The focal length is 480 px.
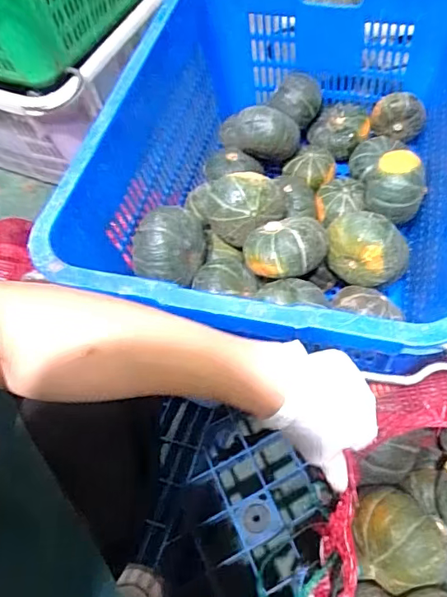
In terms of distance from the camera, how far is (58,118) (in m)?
0.857

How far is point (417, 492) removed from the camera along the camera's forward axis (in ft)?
1.460

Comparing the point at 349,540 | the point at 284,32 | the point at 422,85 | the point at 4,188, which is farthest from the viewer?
the point at 4,188

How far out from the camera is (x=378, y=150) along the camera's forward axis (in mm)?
739

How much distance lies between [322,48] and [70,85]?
0.450 metres

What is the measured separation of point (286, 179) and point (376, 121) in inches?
8.17

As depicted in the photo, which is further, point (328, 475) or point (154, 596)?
point (154, 596)

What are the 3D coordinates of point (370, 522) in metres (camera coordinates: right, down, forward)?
(0.132, 0.198, 0.416)

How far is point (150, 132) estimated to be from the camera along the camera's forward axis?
654 mm

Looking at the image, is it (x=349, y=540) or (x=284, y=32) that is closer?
(x=349, y=540)

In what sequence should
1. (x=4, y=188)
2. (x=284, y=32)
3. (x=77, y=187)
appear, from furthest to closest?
(x=4, y=188) > (x=284, y=32) > (x=77, y=187)

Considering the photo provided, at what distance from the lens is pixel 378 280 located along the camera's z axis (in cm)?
60.1

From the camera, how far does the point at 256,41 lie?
81.0cm

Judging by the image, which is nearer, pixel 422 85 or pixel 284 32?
pixel 422 85

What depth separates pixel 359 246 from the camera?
1.879 feet

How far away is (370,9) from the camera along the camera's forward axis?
0.716 metres

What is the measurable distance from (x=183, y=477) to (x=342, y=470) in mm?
312

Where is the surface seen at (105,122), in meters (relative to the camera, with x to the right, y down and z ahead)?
(-0.126, -0.195, 0.543)

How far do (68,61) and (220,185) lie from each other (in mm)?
388

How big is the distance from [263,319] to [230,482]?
1.437 feet

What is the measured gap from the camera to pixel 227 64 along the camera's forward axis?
31.63 inches

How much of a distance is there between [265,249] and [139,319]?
0.256 m

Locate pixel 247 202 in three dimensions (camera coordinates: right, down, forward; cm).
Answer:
(3.6, -12.8, 64.0)
